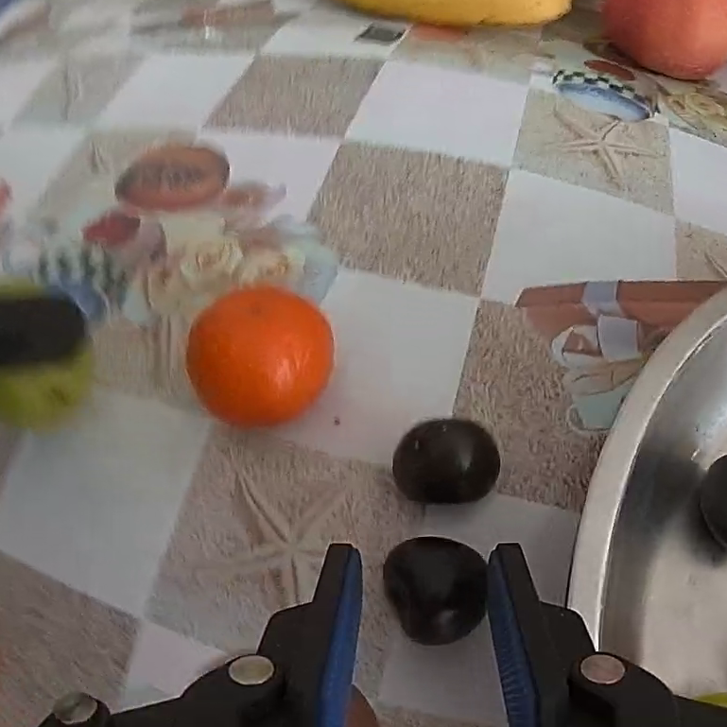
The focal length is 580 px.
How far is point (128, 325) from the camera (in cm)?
17.8
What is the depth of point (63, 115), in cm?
22.9
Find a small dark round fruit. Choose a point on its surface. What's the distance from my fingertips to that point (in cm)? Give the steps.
Where the fingertips would meet: at (423, 573), depth ≈ 12.9 cm
Small dark round fruit: at (434, 579), depth ≈ 13.0 cm
Ahead = object depth − fingertip depth = 13.0 − 12.9 = 0.1 cm
Right of the fingertips ≈ 0.2 cm
Down from the fingertips ≈ 0.2 cm
Distance = √(ahead² + right² + down²) = √(0.1² + 0.2² + 0.2²) = 0.3 cm
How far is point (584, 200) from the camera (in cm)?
20.1
